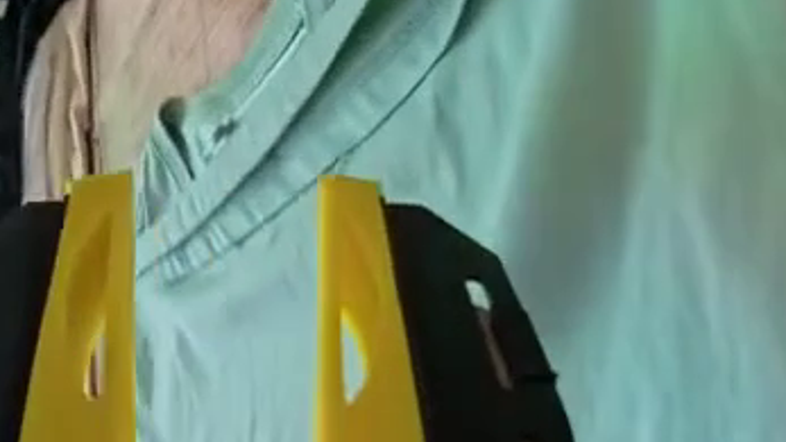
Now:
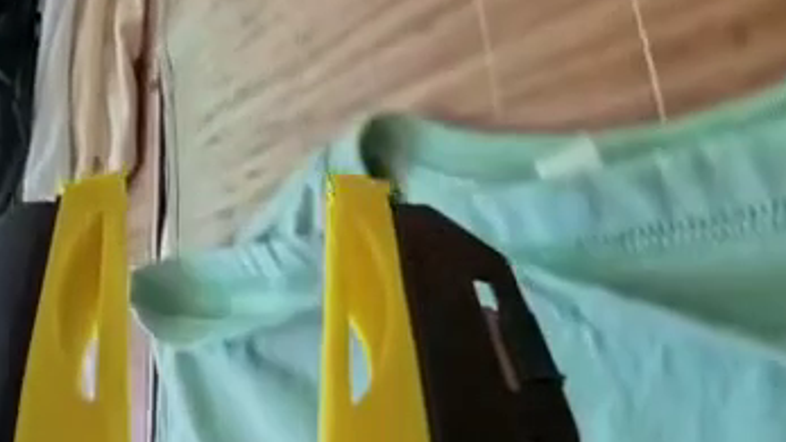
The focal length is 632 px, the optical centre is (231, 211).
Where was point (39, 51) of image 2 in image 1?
[23, 136]
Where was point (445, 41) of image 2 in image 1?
[197, 57]
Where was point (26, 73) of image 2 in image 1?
[16, 153]
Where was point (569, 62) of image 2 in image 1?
[229, 44]
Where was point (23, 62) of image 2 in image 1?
[14, 146]
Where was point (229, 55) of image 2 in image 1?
[128, 107]
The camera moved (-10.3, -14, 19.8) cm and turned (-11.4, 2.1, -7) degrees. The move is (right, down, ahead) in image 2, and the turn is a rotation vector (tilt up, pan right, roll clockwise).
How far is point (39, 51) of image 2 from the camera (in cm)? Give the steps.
Match in image 1: (23, 136)
Lens distortion: too large to triangulate
Depth by eye ~ 61.4 cm
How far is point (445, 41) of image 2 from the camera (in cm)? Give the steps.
Match in image 1: (197, 57)
Lens distortion: too large to triangulate
Depth by eye ~ 22.8 cm
